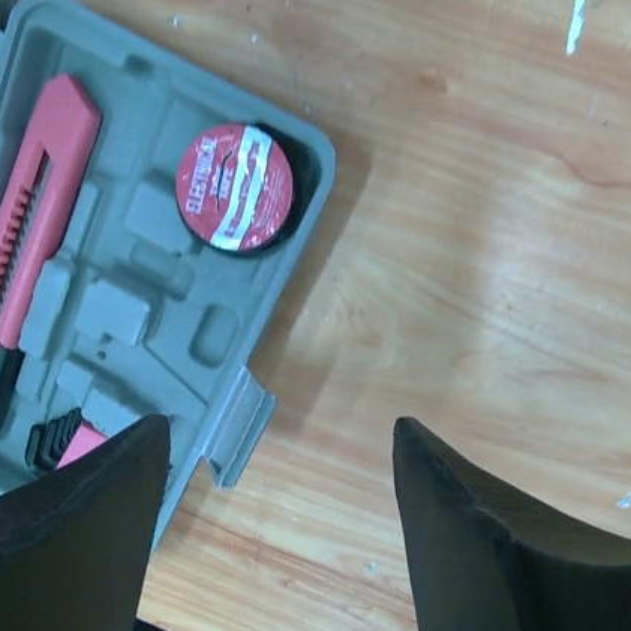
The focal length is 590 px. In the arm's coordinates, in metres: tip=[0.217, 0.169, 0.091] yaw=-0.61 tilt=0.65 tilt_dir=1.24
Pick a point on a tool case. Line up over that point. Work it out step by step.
Tool case: at (147, 318)
Going straight down, the gripper lands at: (329, 357)
Gap right in the picture ≈ -0.066 m
Gap up in the picture ≈ 0.016 m
Picture right, in the arm's axes = (cos(yaw), sin(yaw)) = (cos(-0.61), sin(-0.61)) = (0.820, -0.573)
Picture up, in the arm's axes = (-sin(yaw), cos(yaw)) = (0.573, 0.820)
Move = gap right * picture right + gap up * picture up = -0.066 * (0.820, -0.573) + 0.016 * (0.573, 0.820) = (-0.045, 0.051) m
Goal = tip + move = (0.217, 0.169) + (-0.045, 0.051) = (0.172, 0.220) m
Distance to move = sqrt((-0.045)^2 + 0.051^2) = 0.068 m
Lined up before the move (within 0.02 m)? 0.068 >= 0.02, so no
